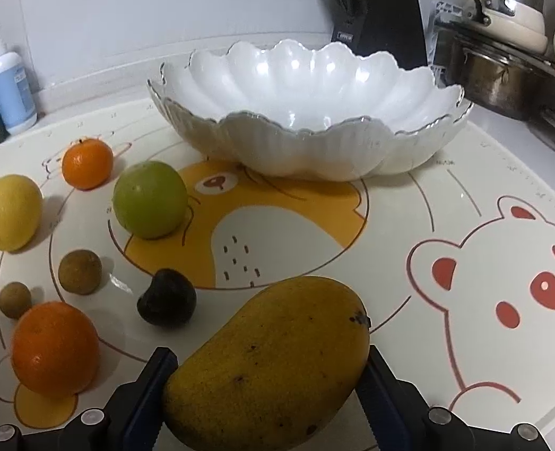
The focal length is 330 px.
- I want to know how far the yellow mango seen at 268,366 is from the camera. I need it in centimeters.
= 8.5
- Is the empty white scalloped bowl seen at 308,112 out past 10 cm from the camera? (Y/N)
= Y.
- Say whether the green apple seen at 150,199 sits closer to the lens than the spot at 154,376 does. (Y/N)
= N.
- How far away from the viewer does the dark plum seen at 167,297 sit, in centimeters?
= 14.1
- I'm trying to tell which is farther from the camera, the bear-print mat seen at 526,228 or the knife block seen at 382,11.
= knife block
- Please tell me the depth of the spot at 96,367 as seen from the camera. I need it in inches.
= 4.7
